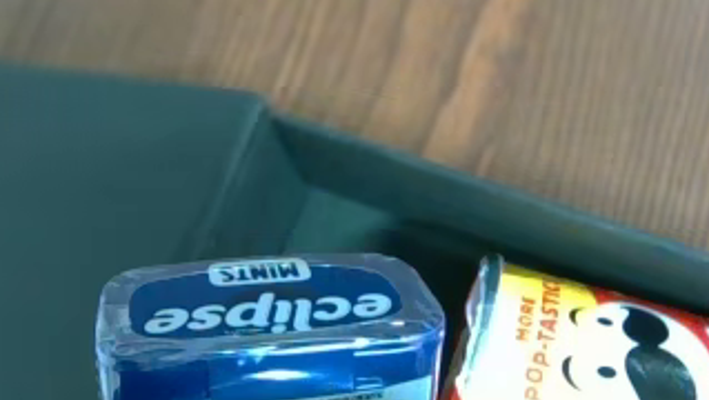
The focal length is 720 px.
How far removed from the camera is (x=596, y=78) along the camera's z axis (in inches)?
11.07

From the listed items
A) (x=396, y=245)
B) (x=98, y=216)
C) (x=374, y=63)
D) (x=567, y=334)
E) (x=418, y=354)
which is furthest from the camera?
(x=374, y=63)

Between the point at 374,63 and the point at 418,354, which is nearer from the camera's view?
the point at 418,354

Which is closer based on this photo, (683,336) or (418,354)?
(418,354)

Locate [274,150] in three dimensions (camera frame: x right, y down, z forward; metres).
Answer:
(-0.025, -0.015, 0.218)

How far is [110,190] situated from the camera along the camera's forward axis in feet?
0.72

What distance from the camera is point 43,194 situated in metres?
0.24

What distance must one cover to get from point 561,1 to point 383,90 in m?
0.08

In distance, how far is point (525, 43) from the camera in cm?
28.6

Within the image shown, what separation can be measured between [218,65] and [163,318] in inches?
8.94

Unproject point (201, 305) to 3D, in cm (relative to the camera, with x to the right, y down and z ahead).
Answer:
(-1.8, 1.2, 8.2)

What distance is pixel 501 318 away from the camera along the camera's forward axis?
0.649 ft

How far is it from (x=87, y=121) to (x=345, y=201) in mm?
97

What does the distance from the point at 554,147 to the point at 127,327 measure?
22.4cm

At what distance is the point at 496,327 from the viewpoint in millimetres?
197

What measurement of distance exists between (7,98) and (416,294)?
0.780 feet

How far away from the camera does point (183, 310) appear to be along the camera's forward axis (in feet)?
0.27

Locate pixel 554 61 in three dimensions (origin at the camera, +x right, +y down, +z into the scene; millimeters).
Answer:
(74, -52, 284)

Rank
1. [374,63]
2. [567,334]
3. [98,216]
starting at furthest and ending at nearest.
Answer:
[374,63] → [98,216] → [567,334]

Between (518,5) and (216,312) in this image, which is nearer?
(216,312)

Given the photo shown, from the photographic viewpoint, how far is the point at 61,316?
0.690 ft

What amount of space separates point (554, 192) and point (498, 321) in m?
0.09

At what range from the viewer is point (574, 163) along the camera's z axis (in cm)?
27.4
